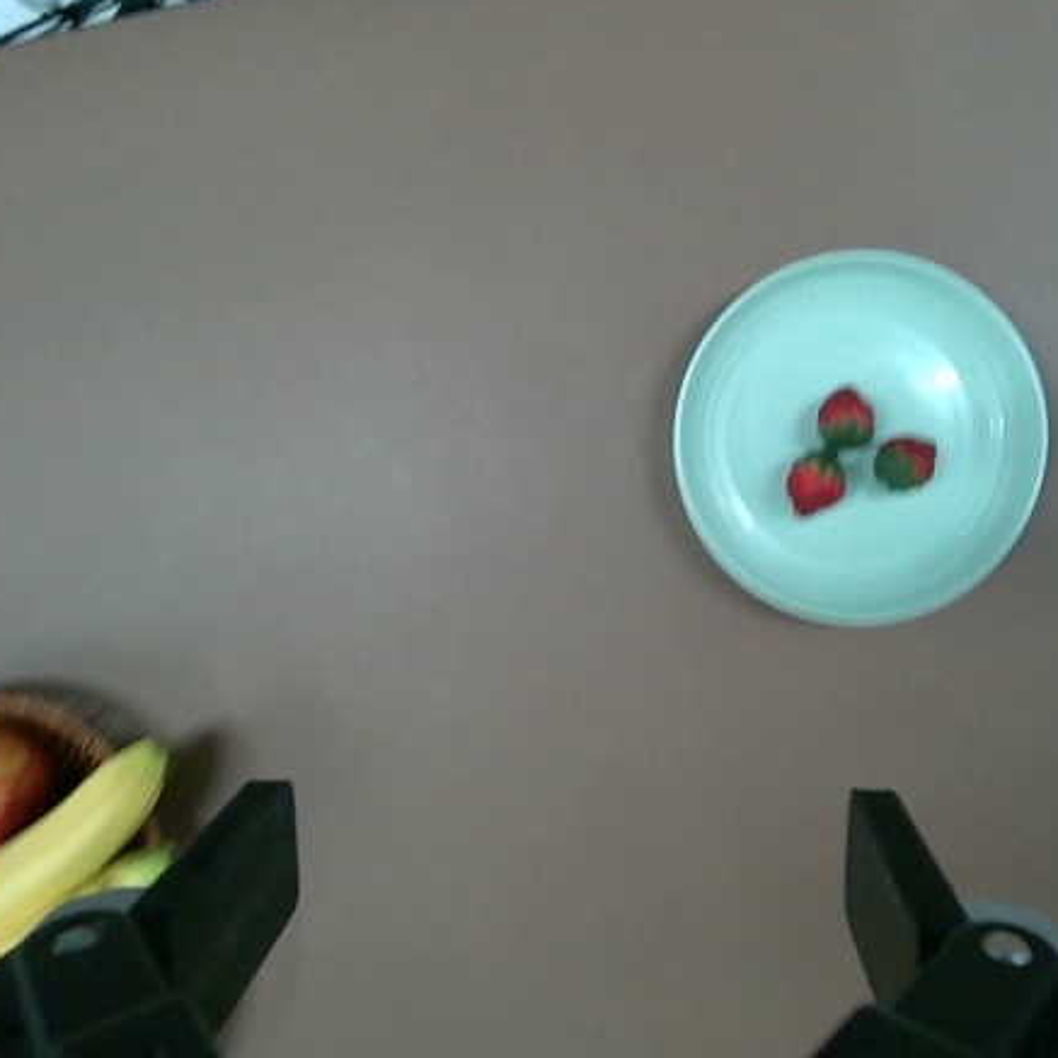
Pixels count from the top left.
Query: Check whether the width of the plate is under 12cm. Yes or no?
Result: no
